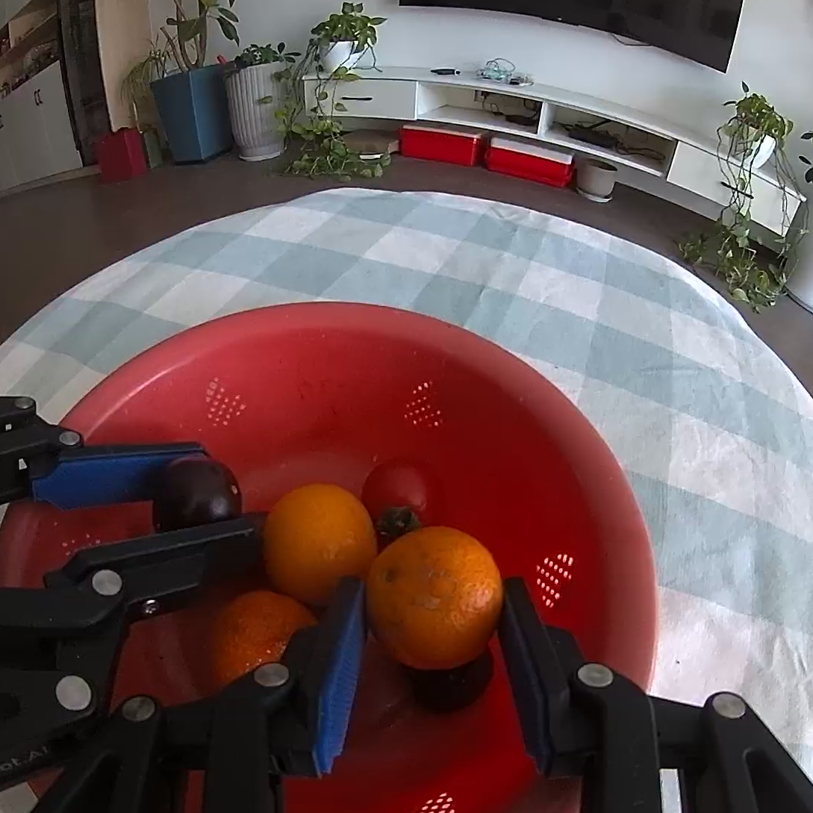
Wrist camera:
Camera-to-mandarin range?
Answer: 11.3 centimetres
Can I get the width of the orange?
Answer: 3.4 centimetres
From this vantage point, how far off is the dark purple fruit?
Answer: 11.5 centimetres
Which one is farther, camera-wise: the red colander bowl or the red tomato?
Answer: The red colander bowl
